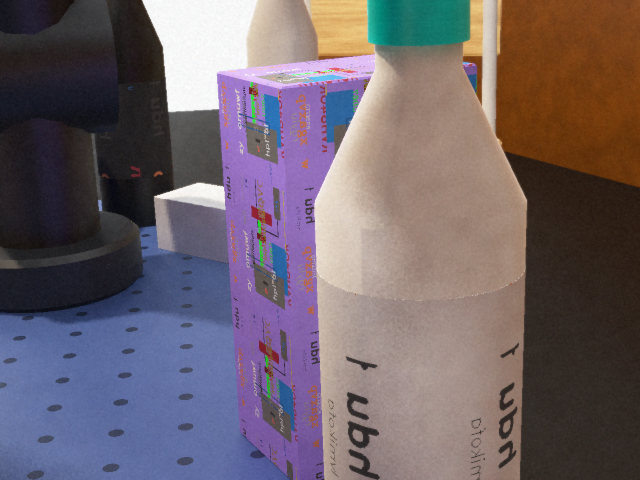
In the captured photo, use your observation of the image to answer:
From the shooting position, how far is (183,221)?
0.725 m

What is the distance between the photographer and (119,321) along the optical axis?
2.003ft

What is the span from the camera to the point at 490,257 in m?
0.287

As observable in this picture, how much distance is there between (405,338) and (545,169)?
138.66 inches

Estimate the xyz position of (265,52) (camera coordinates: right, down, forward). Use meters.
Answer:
(-0.044, -0.151, 0.813)

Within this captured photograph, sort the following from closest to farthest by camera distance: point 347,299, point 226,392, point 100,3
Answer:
point 347,299 < point 226,392 < point 100,3

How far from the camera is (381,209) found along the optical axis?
0.283 m

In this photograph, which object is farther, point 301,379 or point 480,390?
point 301,379

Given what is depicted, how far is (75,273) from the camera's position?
62.6cm

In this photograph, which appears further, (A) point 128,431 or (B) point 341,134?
(A) point 128,431

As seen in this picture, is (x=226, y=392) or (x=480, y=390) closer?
(x=480, y=390)

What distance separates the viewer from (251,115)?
39.7cm

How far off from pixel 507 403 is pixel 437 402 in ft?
0.086

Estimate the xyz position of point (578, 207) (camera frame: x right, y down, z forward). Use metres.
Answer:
(0.823, -0.103, 3.205)

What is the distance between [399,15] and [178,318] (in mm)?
366

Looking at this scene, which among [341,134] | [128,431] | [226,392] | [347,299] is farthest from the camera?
[226,392]

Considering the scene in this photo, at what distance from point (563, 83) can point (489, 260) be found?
3519 mm

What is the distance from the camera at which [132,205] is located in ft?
2.618

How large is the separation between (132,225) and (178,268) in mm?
45

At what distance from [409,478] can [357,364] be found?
3.8 centimetres

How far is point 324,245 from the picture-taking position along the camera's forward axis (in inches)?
11.85

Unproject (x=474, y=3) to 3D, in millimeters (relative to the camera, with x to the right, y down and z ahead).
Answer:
(303, -464, 1974)

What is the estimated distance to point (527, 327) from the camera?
7.469 ft
